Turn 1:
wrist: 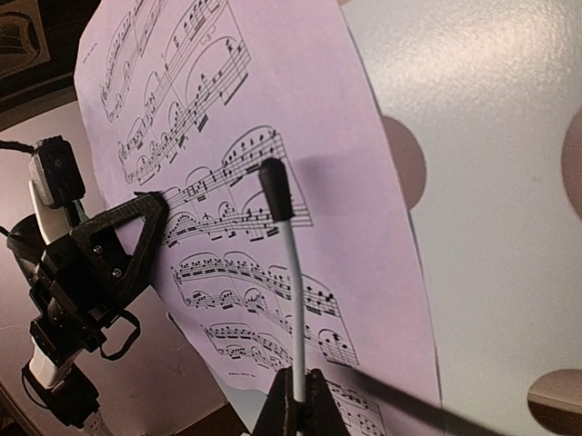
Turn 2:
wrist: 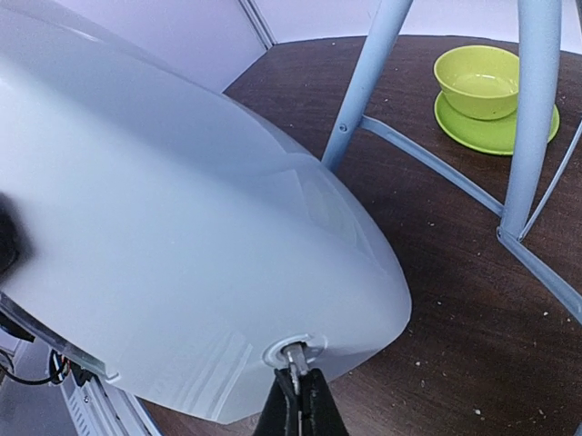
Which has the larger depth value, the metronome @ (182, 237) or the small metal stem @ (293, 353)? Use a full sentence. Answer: From the camera's viewpoint, the farther of the metronome @ (182, 237) and the small metal stem @ (293, 353) is the small metal stem.
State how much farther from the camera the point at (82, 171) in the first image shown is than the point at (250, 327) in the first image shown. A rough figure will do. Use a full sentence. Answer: The range offset of the point at (82, 171) in the first image shown beyond the point at (250, 327) in the first image shown is 0.45 m.
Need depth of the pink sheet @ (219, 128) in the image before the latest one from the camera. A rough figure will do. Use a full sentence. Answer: In camera coordinates, the pink sheet @ (219, 128) in the image before the latest one has a depth of 0.11 m.
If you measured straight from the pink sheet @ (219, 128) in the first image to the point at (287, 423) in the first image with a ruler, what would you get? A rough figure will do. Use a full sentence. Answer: Measured in 3D, the distance from the pink sheet @ (219, 128) in the first image to the point at (287, 423) in the first image is 0.10 m.
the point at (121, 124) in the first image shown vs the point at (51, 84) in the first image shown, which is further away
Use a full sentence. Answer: From the camera's viewpoint, the farther of the point at (121, 124) in the first image shown and the point at (51, 84) in the first image shown is the point at (51, 84) in the first image shown.
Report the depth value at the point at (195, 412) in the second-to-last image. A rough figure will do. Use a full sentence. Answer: The point at (195, 412) in the second-to-last image lies at roughly 0.76 m from the camera.
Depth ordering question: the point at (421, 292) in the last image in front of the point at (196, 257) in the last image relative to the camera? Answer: no
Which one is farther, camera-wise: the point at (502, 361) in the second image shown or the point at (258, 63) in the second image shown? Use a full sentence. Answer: Comparing the point at (258, 63) in the second image shown and the point at (502, 361) in the second image shown, the more distant object is the point at (258, 63) in the second image shown.
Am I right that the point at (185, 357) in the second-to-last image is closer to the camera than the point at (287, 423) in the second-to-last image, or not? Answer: no
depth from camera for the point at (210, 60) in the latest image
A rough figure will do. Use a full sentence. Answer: The z-distance from the camera to the point at (210, 60) in the latest image is 0.64 m.
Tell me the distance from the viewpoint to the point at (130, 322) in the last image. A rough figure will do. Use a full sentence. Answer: Along the camera's viewing axis, the point at (130, 322) in the last image is 0.06 m out.
